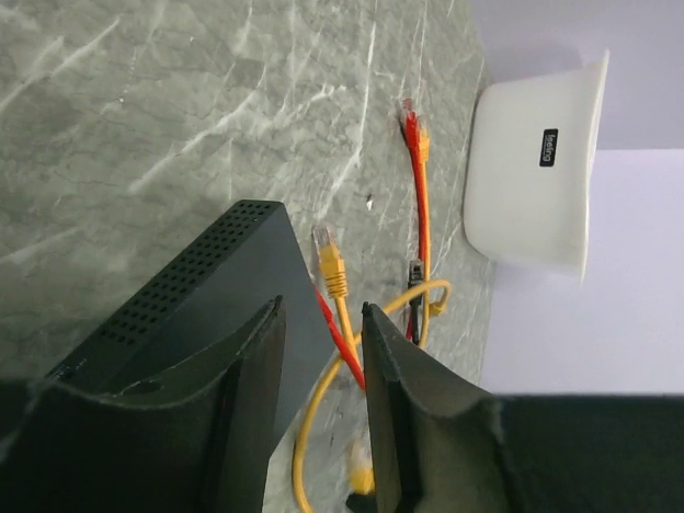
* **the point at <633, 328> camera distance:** 75.5 cm.
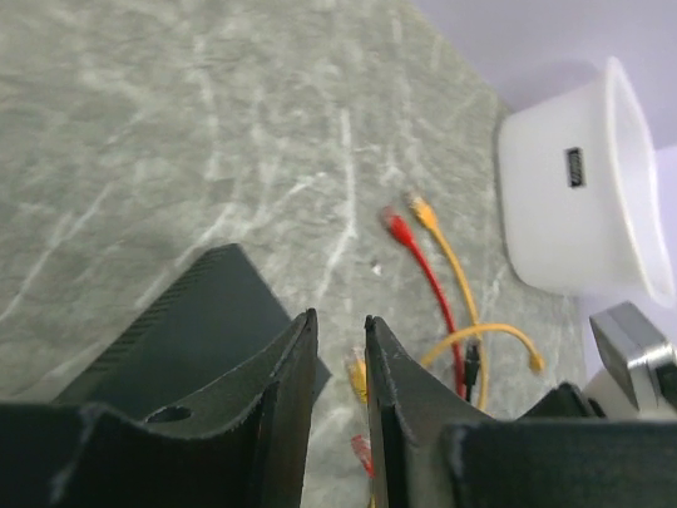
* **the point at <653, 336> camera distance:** 22.6 cm.
